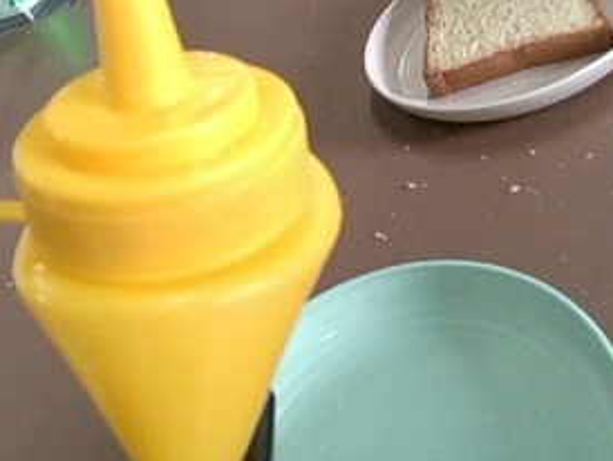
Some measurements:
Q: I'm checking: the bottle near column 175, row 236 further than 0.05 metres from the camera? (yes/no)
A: Yes.
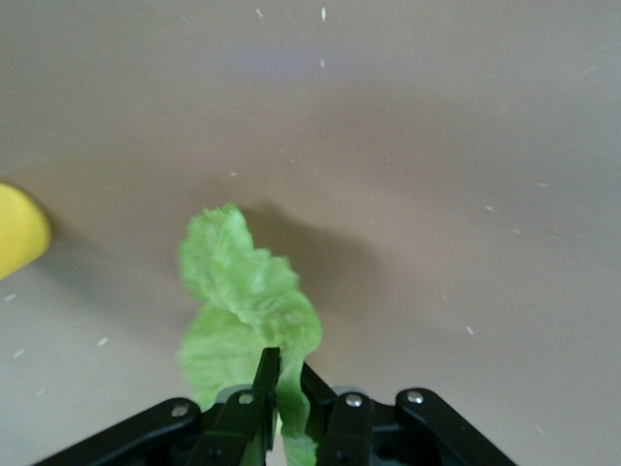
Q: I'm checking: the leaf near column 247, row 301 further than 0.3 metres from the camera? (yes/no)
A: No.
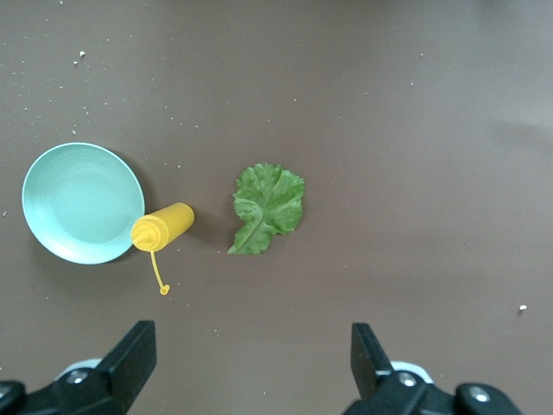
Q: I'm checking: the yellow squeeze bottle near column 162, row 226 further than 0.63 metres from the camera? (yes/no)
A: No.
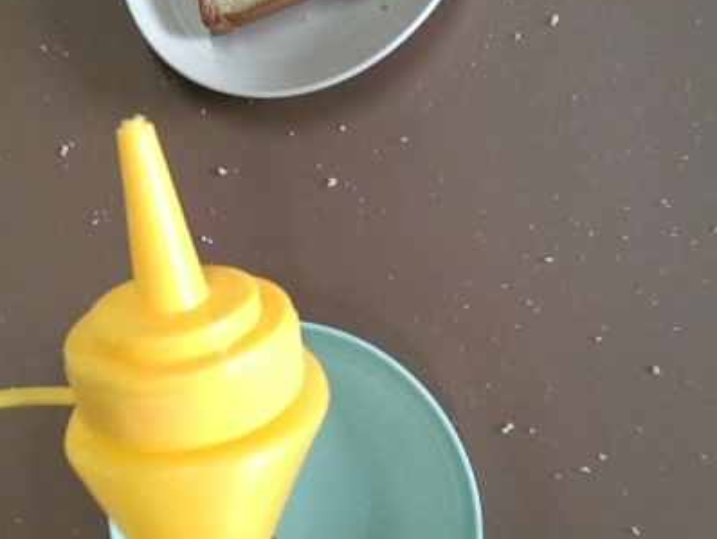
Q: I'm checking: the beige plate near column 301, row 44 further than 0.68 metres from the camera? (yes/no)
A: No.
